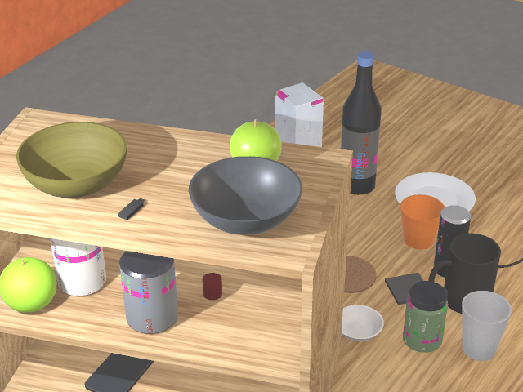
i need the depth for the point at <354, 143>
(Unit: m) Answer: About 1.84 m.
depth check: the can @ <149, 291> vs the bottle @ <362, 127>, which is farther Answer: The bottle is further.
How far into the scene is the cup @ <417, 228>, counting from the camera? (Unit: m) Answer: Close to 1.73 m.
